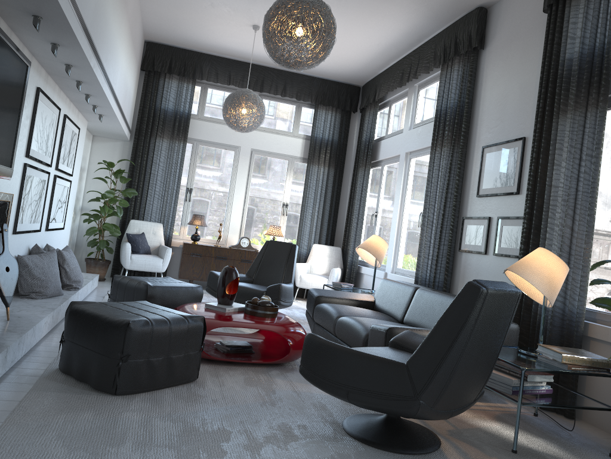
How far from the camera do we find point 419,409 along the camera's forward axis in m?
2.19

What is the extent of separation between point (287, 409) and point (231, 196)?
17.1 feet

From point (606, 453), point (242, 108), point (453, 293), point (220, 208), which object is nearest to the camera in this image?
point (606, 453)

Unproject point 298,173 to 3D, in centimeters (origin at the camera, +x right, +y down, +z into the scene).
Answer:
(-11, -52, 799)

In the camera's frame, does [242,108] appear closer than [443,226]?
No

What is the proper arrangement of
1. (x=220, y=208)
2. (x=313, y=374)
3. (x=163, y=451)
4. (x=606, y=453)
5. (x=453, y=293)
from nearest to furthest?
(x=163, y=451) → (x=313, y=374) → (x=606, y=453) → (x=453, y=293) → (x=220, y=208)

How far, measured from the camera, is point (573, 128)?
11.7ft

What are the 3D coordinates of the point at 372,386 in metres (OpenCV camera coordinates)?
(0.29, 0.76, 2.25)

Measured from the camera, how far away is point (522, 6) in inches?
179

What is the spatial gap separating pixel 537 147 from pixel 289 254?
267 cm

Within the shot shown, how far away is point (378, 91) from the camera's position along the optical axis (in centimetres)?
721

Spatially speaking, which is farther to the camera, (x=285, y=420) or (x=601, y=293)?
(x=601, y=293)

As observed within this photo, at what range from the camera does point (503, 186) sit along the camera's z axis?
4.41 m

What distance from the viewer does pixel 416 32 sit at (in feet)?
19.2

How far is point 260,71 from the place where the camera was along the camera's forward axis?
769 centimetres

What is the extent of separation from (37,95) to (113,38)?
0.98 meters

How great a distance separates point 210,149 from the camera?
7.67m

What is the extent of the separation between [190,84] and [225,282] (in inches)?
177

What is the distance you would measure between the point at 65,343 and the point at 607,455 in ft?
9.45

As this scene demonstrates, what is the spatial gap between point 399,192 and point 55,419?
4.90 m

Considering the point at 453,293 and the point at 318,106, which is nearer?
the point at 453,293

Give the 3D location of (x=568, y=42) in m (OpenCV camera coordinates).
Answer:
(1.88, -1.18, 3.76)

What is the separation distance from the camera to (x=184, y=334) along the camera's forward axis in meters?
2.88
